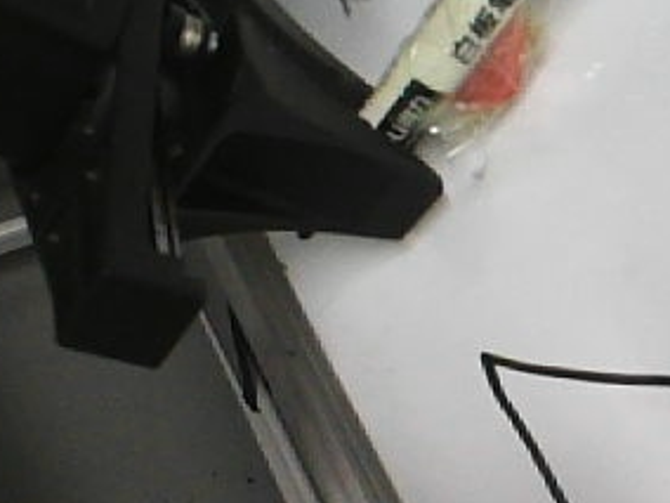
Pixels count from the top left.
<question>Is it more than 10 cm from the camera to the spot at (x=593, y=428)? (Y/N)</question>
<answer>Y</answer>
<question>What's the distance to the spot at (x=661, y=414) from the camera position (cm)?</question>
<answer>Somewhere near 24.2 cm.</answer>
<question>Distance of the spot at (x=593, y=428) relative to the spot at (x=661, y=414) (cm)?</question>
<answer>About 1.7 cm apart.</answer>
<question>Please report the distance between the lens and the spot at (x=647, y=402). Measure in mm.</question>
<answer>About 245 mm from the camera.</answer>
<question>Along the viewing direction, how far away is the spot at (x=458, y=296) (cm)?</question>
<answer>It's roughly 28.3 cm from the lens.</answer>
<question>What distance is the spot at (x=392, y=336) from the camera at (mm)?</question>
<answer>Maybe 296 mm.</answer>
